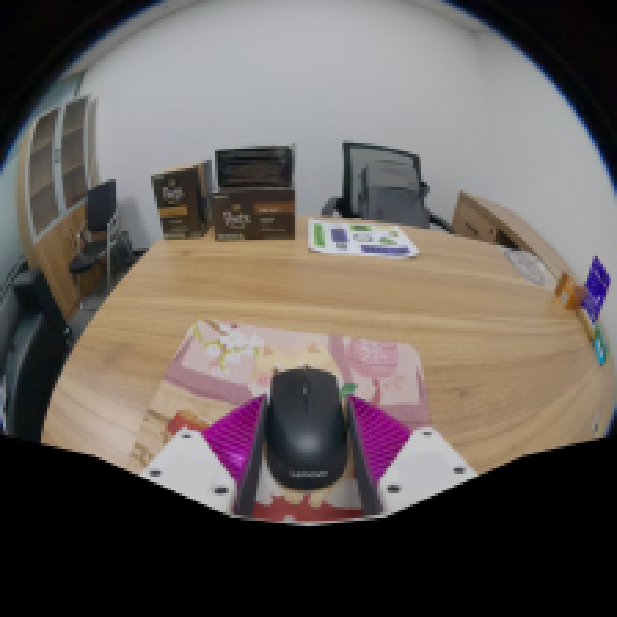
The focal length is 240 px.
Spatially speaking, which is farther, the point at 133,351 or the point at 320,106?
the point at 320,106

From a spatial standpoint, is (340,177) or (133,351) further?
(340,177)

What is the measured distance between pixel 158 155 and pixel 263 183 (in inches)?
64.75

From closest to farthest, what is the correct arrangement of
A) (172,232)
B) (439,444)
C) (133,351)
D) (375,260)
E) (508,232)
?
(439,444), (133,351), (375,260), (172,232), (508,232)

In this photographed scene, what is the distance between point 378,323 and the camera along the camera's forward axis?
280mm

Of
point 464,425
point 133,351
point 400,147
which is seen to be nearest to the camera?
point 464,425

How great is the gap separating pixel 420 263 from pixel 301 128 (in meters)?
1.324

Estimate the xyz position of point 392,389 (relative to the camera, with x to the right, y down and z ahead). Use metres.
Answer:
(0.080, 0.079, 0.212)

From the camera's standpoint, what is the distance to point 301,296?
1.024ft

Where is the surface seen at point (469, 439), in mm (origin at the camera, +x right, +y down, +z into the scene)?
(157, 129, 167)

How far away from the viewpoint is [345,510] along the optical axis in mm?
129

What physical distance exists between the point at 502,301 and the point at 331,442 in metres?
0.393

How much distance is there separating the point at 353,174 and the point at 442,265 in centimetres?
85.3

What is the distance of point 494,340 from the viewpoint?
262 millimetres

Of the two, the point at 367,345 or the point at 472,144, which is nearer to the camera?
the point at 367,345

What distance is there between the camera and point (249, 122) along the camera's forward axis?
3.776 ft

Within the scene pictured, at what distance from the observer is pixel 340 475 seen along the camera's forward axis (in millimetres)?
139

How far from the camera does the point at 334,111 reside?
1.097 metres

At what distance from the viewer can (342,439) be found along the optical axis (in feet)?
0.498

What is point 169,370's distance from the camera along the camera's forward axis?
0.213 m

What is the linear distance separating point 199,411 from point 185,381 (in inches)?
1.47

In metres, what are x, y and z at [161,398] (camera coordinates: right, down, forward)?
(-0.142, 0.087, 0.188)

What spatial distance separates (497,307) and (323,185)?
4.606 feet
